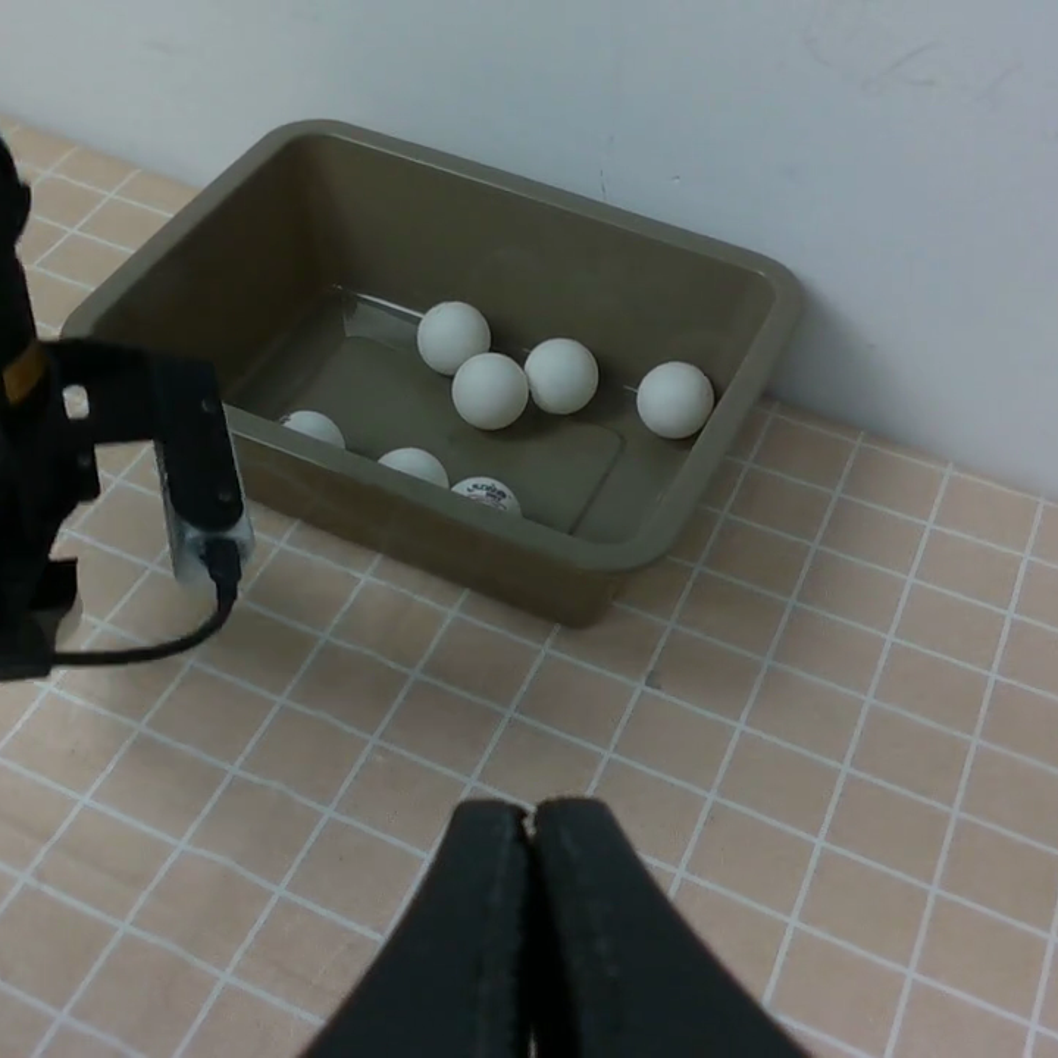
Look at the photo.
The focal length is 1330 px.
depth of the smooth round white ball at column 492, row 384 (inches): 27.2
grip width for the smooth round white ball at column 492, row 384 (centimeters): 3.9
